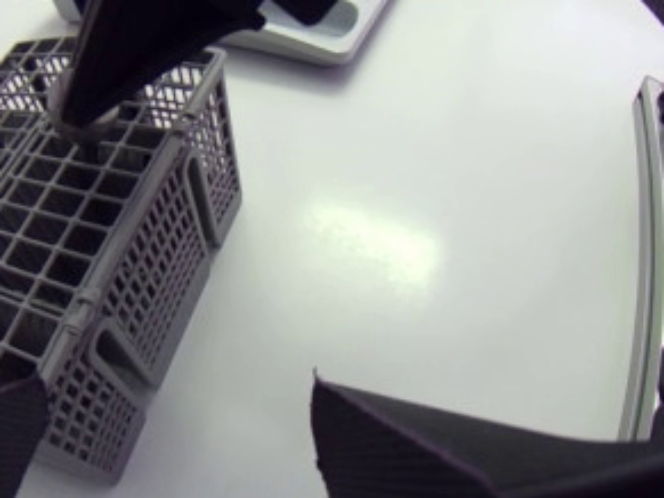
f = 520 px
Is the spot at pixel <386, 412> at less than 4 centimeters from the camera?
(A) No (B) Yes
(A) No
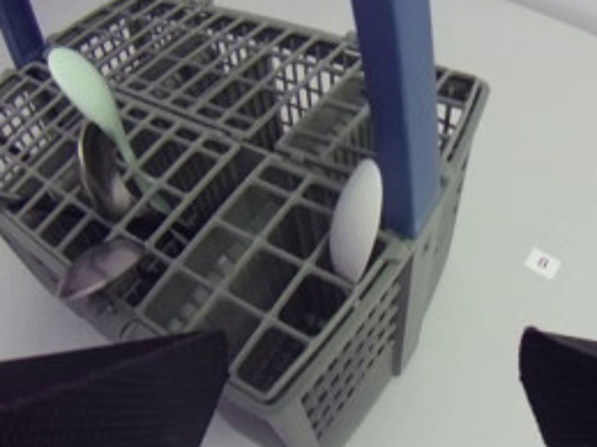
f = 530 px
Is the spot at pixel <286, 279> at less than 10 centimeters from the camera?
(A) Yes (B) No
(B) No
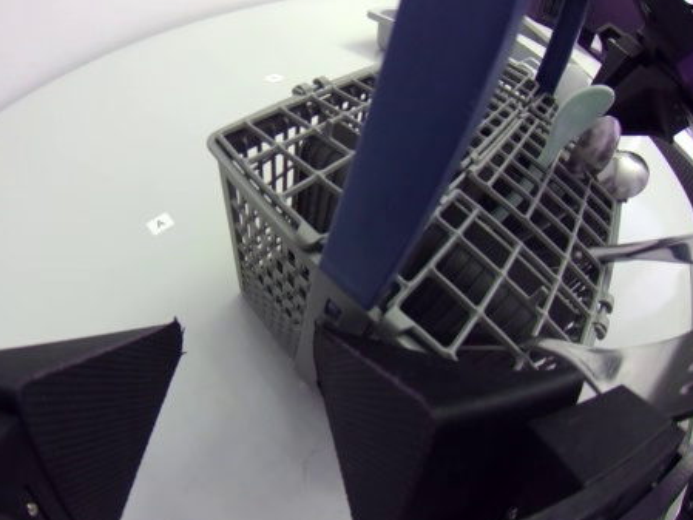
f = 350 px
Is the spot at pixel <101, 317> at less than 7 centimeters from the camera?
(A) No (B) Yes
(A) No
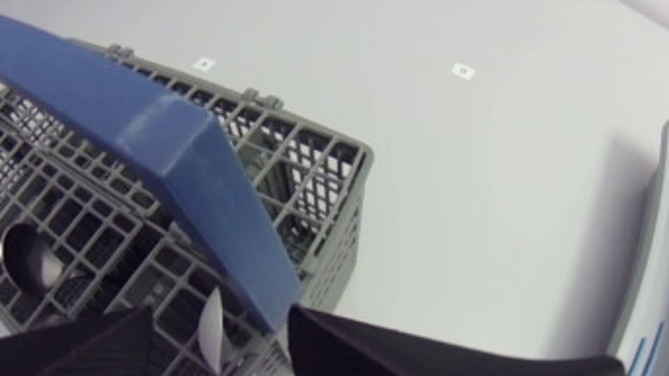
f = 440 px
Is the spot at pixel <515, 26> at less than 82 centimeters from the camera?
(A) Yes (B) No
(A) Yes
